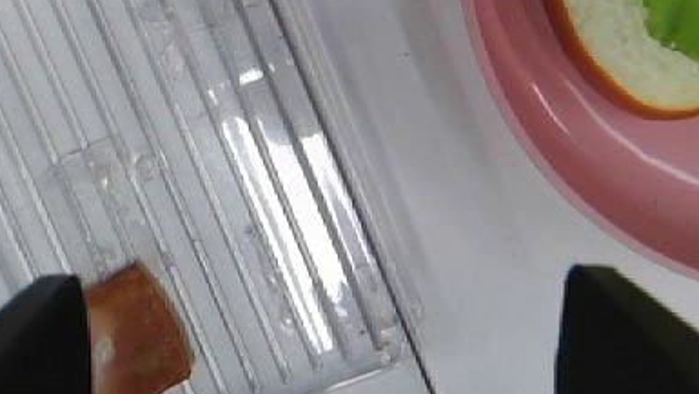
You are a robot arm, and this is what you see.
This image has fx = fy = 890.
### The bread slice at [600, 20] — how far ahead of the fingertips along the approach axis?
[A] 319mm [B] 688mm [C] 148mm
C

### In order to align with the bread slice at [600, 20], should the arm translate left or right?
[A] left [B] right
B

